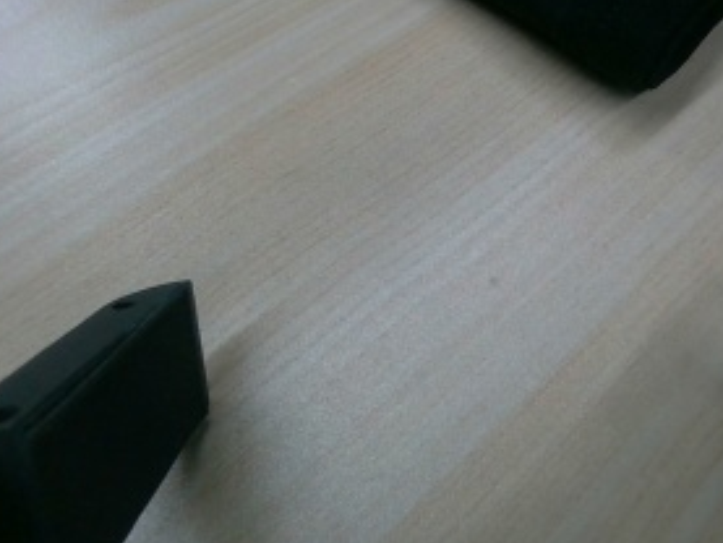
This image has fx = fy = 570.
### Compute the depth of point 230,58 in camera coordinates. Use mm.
146 mm.

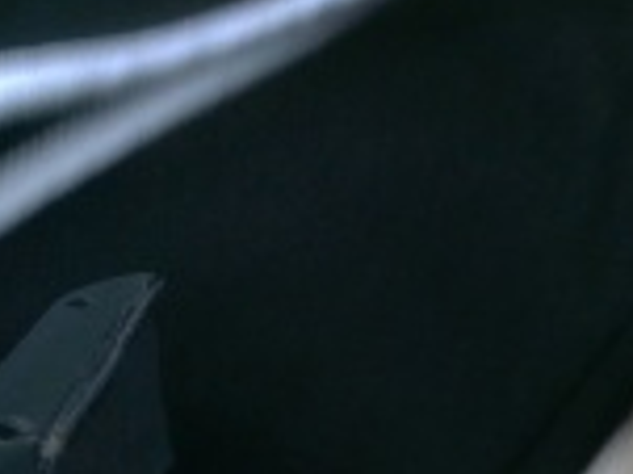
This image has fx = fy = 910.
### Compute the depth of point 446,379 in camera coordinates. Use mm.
101 mm.

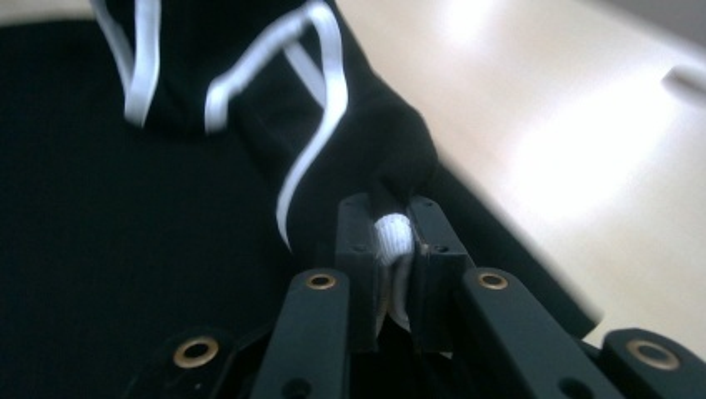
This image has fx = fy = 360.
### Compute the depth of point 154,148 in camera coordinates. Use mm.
186 mm.

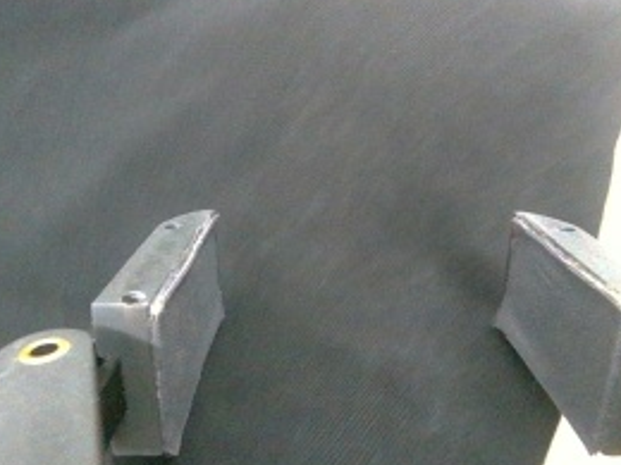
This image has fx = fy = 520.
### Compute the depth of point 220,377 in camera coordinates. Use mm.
99 mm.

